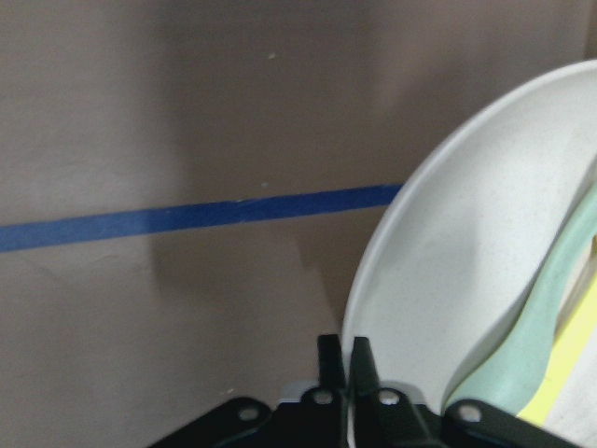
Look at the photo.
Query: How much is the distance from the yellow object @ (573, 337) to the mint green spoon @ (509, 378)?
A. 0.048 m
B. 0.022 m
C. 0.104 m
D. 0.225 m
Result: A
